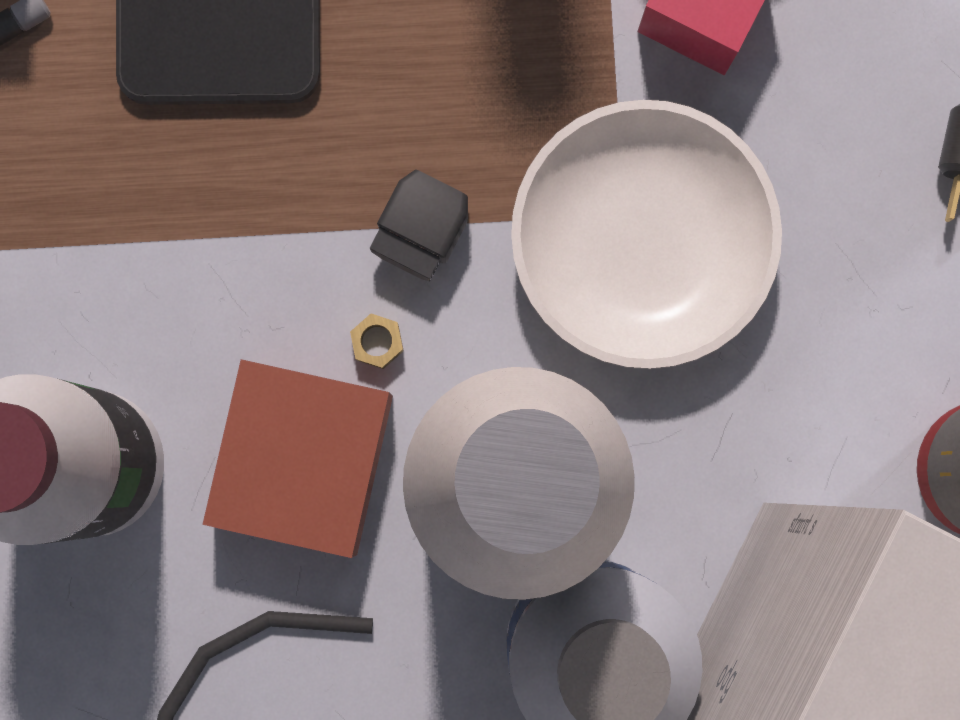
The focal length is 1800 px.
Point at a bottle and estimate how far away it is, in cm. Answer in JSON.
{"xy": [518, 483], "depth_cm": 37.1}
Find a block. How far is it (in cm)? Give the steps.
Position in the image: (298, 459)
Edge pixels: (279, 541), (316, 376)
Span in pixels = √((316 - 279)² + (541 - 376)²) = 169 px
Actual span ≈ 5.4 cm
Distance from the camera = focal length · actual span / span in pixels = 1800 · 5.4 / 169 = 57.5 cm
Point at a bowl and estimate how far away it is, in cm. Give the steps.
Position in the image: (646, 234)
Edge pixels: (526, 293), (766, 174)
Span in pixels = √((766 - 526)² + (293 - 174)²) = 268 px
Actual span ≈ 8.8 cm
Distance from the camera = focal length · actual span / span in pixels = 1800 · 8.8 / 268 = 59.1 cm
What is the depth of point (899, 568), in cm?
39.7
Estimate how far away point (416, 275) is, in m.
0.60
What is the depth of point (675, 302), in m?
0.60
